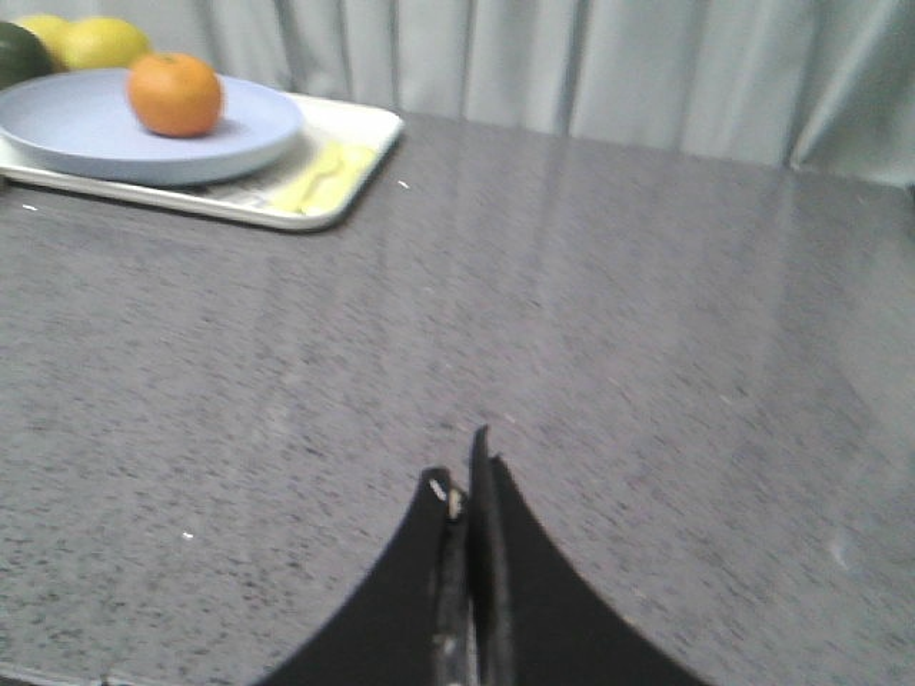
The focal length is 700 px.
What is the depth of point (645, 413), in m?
0.356
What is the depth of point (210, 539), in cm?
26.3
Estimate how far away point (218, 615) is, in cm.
23.8
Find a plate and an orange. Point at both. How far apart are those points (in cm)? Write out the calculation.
Plate: pixel (72, 122), depth ≈ 58.9 cm
Orange: pixel (173, 86), depth ≈ 54.7 cm
Offset in the image plane ≈ 10.1 cm
Depth offset = 58.9 − 54.7 = 4.2 cm
Straight-line distance = √(offset in the image plane² + depth offset²) = √(10.1² + 4.2²) = 10.9 cm
